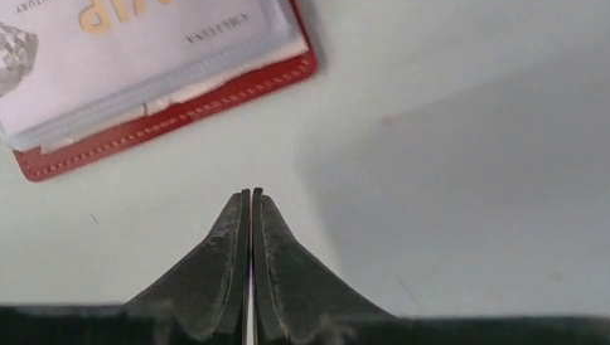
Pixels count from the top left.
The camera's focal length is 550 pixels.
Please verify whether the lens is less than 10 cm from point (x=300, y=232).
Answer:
no
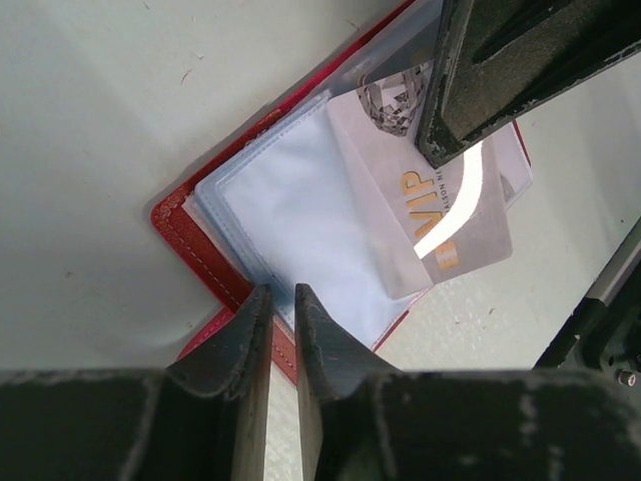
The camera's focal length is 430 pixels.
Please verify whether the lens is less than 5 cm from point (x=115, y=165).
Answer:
no
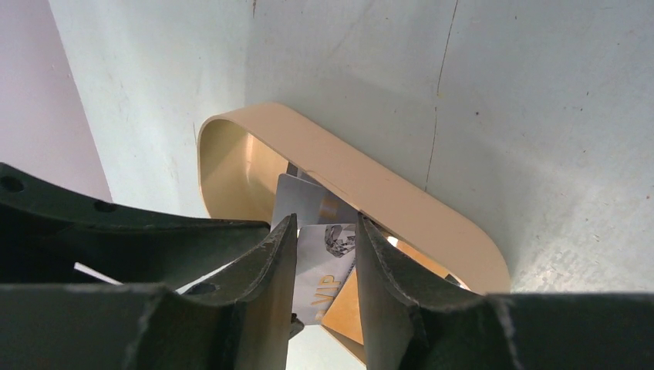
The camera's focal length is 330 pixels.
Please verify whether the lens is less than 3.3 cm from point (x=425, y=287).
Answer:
no
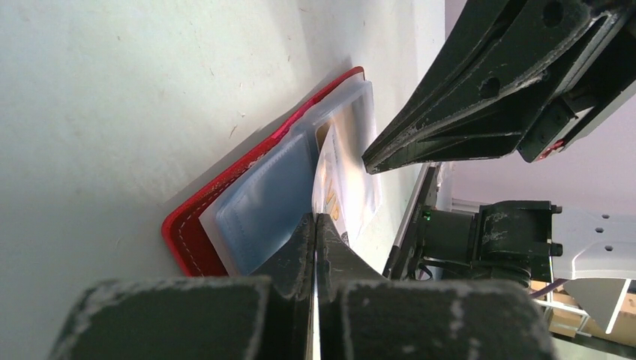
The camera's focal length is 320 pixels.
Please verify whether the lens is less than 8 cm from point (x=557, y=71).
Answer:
no
